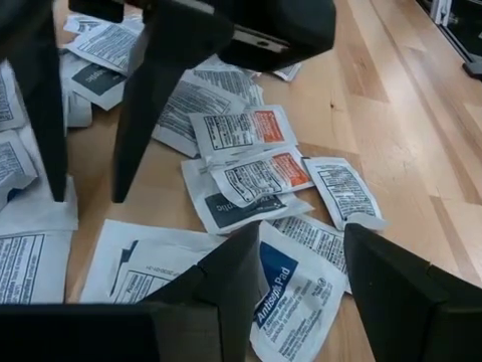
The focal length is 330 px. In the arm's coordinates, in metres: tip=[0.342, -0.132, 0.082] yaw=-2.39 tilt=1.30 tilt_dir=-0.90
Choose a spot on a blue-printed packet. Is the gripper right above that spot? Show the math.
Blue-printed packet: at (287, 292)
Spot straight below the gripper: (277, 294)
Error right in the image ~ 0.005 m
Error up in the image ~ 0.002 m
Image right, in the arm's axes = (cos(yaw), sin(yaw)) = (cos(-2.39), sin(-2.39)) = (-0.731, -0.683)
Image up, in the arm's axes = (-sin(yaw), cos(yaw)) = (0.683, -0.731)
Move = error right * image right + error up * image up = 0.005 * (-0.731, -0.683) + 0.002 * (0.683, -0.731) = (-0.002, -0.005) m
Target = tip + move = (0.342, -0.132) + (-0.002, -0.005) = (0.340, -0.137) m
Distance to move = sqrt((-0.002)**2 + (-0.005)**2) = 0.005 m
Lined up (within 0.02 m)? 0.005 < 0.02, so yes
